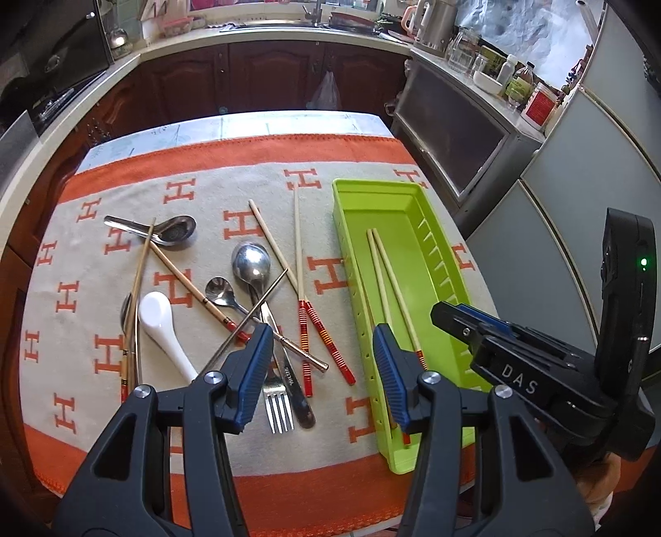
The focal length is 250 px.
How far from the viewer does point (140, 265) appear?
23.1 cm

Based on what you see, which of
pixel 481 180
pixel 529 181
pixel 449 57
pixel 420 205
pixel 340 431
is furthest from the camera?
pixel 449 57

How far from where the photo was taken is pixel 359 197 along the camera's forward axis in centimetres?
30.4

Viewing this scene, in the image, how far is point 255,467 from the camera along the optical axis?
15.9 centimetres

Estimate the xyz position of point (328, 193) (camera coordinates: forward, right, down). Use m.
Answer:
(0.332, 0.006, -0.088)

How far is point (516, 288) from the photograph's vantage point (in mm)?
548

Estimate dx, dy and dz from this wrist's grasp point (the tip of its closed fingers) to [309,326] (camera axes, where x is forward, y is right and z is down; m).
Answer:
(0.107, -0.014, 0.029)

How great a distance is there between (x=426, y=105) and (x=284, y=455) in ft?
3.499

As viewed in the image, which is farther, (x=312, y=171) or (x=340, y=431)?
(x=312, y=171)

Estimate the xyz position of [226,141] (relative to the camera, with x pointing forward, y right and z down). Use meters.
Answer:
(0.366, -0.161, -0.194)

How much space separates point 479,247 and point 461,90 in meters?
0.518

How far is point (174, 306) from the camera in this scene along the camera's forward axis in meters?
0.225

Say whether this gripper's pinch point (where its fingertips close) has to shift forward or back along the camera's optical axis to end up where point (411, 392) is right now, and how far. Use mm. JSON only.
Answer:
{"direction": "back", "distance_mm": 63}

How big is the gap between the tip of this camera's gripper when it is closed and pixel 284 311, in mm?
119

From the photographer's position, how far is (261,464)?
0.161 metres

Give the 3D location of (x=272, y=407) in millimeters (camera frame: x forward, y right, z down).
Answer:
(191, -45, 130)

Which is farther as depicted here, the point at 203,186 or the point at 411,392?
the point at 203,186

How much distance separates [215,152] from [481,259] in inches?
29.80

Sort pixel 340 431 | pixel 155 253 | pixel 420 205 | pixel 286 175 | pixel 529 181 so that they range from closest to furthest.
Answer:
pixel 340 431 < pixel 155 253 < pixel 420 205 < pixel 286 175 < pixel 529 181

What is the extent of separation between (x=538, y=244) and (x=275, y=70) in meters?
1.046

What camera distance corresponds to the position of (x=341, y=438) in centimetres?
18.4

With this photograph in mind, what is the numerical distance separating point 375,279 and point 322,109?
92.5cm

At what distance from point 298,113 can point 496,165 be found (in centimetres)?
55.0

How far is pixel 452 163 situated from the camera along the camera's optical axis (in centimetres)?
72.9

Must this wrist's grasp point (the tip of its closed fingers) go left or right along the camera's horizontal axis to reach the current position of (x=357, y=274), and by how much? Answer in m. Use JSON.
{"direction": "right", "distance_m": 0.030}

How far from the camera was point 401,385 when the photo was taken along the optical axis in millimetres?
71

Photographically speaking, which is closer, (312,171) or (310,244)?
(310,244)
